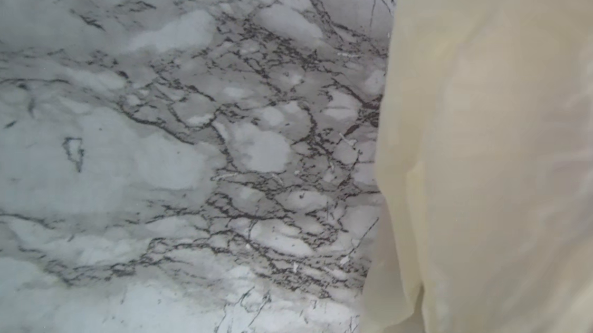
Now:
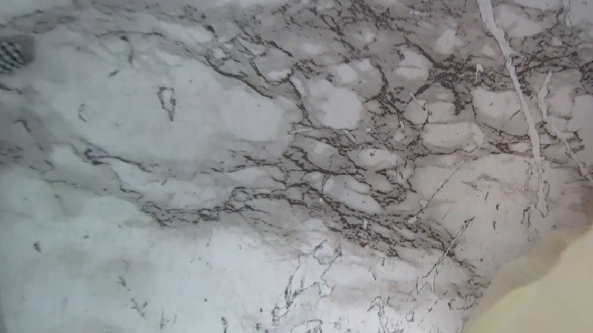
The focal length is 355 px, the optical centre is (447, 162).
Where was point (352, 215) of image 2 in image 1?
[281, 259]
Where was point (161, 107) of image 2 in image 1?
[67, 159]
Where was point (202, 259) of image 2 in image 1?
[116, 317]
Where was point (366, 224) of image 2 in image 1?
[297, 267]
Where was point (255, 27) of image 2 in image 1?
[173, 72]
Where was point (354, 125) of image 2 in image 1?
[282, 168]
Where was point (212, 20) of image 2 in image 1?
[126, 66]
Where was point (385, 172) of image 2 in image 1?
[316, 213]
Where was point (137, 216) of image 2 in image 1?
[39, 277]
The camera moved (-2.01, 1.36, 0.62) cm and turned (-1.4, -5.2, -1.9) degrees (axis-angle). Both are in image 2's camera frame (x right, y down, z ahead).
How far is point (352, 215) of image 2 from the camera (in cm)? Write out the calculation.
Match in image 1: (281, 259)
Lens distortion: small, but non-square pixels can throw off triangulation
Depth by eye ≈ 18.0 cm
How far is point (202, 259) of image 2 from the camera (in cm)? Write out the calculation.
Match in image 1: (116, 317)
Lens distortion: small, but non-square pixels can throw off triangulation
Depth by eye ≈ 16.9 cm
